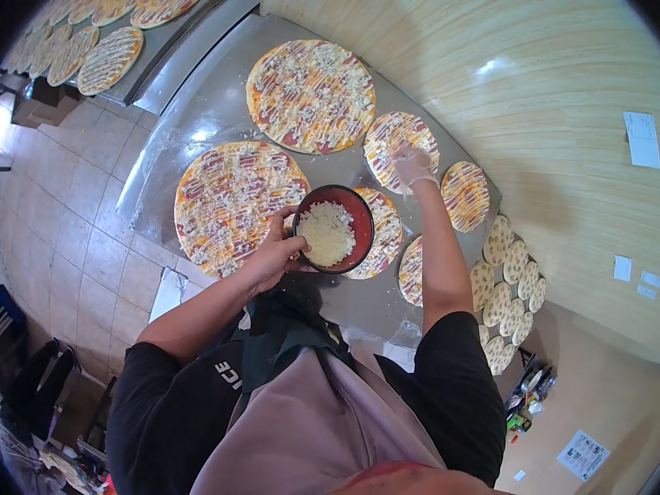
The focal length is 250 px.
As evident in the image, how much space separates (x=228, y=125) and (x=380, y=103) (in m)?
0.348

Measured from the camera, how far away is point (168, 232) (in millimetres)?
437

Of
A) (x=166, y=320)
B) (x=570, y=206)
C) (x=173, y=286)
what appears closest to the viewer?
(x=166, y=320)

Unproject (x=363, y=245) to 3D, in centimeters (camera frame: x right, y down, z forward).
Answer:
(6.0, -0.4, 44.8)

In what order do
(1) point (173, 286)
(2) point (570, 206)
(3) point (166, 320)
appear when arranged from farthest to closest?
(1) point (173, 286) → (2) point (570, 206) → (3) point (166, 320)

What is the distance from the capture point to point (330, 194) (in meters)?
0.455

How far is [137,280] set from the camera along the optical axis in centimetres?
106.2

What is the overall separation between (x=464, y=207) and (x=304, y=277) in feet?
1.571

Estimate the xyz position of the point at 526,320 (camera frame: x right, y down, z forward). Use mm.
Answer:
(1053, 375, 1014)

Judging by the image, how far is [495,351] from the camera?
965 mm

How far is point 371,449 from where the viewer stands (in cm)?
15.1

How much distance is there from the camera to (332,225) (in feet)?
1.520

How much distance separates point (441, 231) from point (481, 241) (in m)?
0.405

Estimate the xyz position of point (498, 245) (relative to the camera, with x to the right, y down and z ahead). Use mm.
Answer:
(644, -17, 816)

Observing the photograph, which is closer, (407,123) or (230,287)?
(230,287)

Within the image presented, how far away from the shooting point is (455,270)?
38.1cm

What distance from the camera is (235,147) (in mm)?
440

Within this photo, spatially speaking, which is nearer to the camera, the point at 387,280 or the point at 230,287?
the point at 230,287

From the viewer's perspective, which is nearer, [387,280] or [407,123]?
[407,123]

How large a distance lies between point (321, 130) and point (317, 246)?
24.6 cm

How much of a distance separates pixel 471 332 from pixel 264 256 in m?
0.311

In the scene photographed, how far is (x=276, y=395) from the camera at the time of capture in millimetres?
178

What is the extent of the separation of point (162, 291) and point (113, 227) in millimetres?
451
